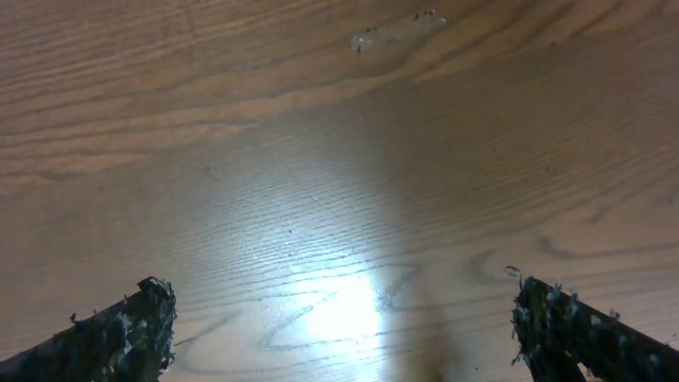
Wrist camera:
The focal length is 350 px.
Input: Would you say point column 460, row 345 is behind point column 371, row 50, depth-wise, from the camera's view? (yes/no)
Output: yes
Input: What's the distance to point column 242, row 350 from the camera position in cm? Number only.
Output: 37.2
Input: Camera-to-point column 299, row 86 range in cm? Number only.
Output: 30.1
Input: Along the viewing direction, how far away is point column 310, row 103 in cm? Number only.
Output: 30.5
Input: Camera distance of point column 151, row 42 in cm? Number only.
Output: 28.9
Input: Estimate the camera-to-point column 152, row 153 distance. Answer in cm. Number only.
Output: 31.3
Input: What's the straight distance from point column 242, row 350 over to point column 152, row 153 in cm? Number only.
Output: 22.6
